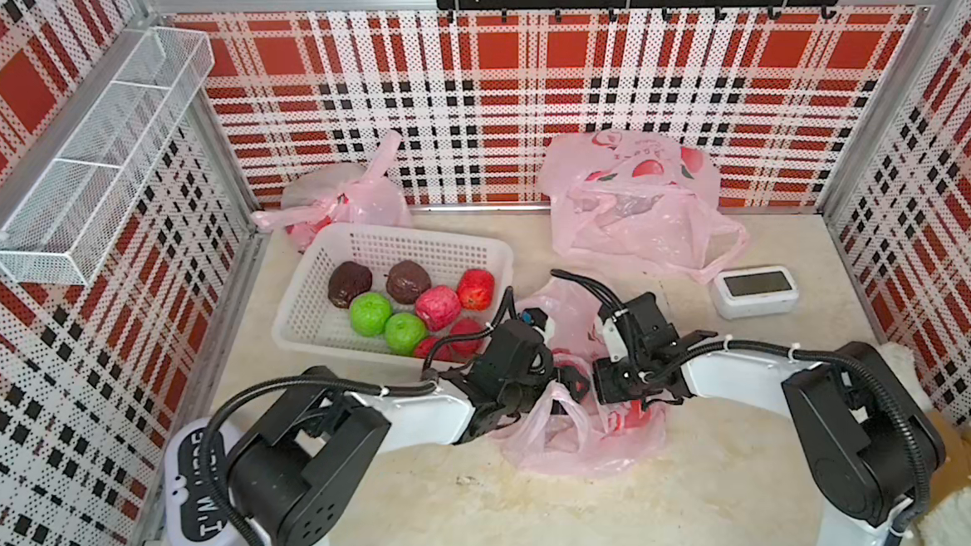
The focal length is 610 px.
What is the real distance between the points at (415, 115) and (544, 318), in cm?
48.0
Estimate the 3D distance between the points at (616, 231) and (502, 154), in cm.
27.1
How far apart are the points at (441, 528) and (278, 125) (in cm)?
75.6
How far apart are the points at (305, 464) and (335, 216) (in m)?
0.67
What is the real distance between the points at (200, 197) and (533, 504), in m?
0.79
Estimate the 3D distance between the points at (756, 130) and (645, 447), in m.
0.65
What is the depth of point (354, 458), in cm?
48.7
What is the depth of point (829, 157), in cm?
118.3
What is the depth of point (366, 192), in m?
1.10
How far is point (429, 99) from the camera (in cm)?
108.9
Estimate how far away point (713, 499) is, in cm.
87.5
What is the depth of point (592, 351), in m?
0.99
